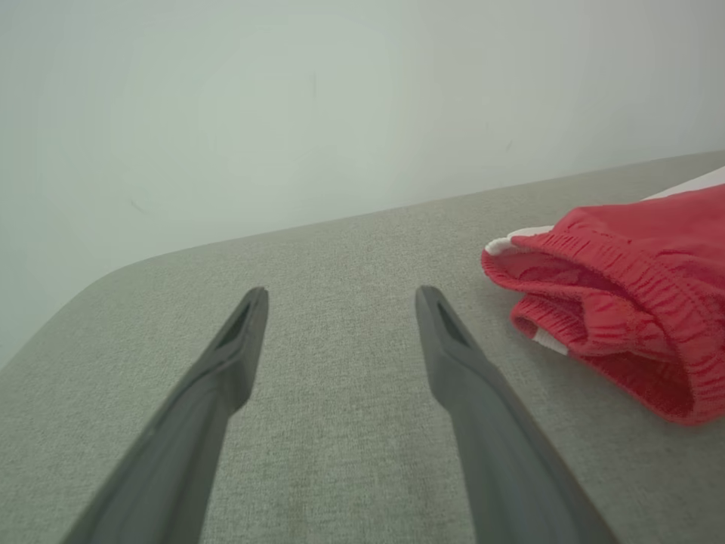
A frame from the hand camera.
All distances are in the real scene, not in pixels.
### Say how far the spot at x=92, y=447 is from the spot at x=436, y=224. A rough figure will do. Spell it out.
thirty-one centimetres

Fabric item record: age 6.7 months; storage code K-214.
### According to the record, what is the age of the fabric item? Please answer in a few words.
6.7 months

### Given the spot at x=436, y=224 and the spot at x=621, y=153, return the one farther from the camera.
the spot at x=621, y=153

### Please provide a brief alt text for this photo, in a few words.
Gripper fingers near a crumpled red garment

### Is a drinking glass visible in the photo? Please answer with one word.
No

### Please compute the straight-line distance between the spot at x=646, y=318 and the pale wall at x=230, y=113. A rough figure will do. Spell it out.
fifty-four centimetres

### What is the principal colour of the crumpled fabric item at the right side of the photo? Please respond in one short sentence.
The crumpled fabric item is principally red.

